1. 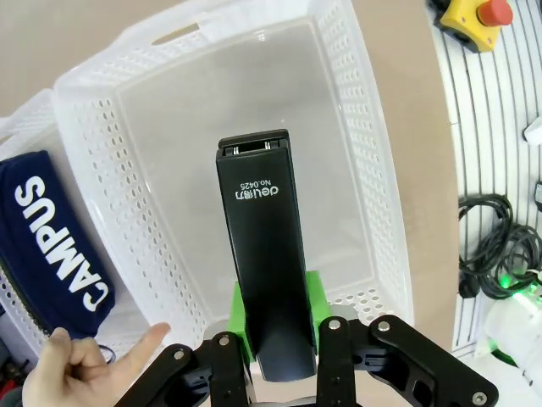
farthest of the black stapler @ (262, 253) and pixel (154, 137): Pixel (154, 137).
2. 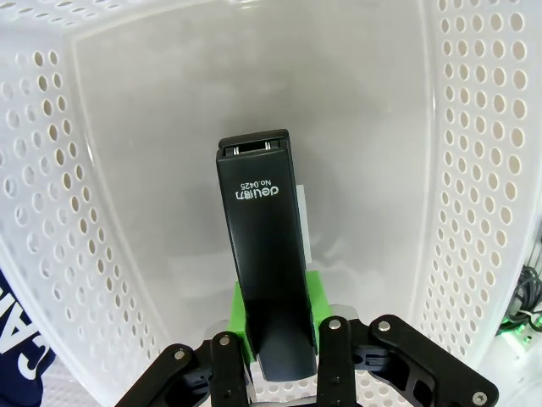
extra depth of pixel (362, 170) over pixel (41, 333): 0.07 m.
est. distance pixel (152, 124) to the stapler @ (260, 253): 0.08 m.
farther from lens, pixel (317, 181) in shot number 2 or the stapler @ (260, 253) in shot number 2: Pixel (317, 181) in shot number 2.
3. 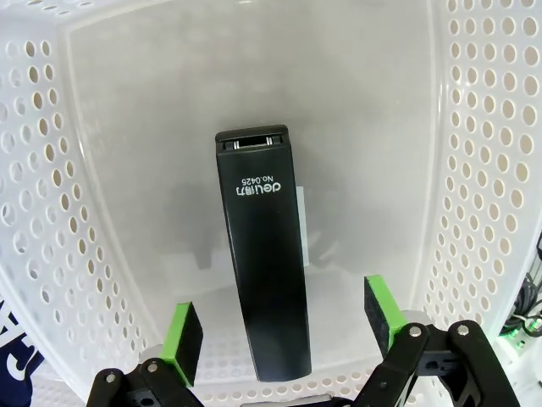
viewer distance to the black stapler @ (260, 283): 0.14 m.
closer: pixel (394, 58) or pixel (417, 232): Pixel (394, 58).
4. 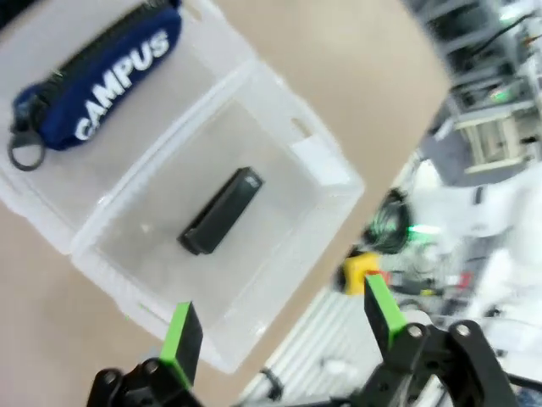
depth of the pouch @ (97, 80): 0.25 m.
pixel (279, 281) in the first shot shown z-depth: 0.13 m.
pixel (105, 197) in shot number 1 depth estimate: 0.23 m.
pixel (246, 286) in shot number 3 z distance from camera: 0.14 m.
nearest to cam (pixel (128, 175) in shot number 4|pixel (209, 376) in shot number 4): Pixel (128, 175) in shot number 4.
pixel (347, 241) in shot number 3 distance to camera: 0.18 m.
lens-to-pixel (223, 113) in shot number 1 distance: 0.26 m.
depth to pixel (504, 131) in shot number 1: 0.34 m.
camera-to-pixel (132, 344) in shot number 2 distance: 0.17 m.
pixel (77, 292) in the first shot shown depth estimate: 0.27 m.
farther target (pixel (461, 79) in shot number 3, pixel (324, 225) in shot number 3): Pixel (324, 225) in shot number 3.
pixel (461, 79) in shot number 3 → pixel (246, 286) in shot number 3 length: 0.15 m.
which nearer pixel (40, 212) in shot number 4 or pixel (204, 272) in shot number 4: Pixel (40, 212) in shot number 4.
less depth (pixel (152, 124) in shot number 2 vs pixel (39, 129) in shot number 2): Pixel (39, 129) in shot number 2.
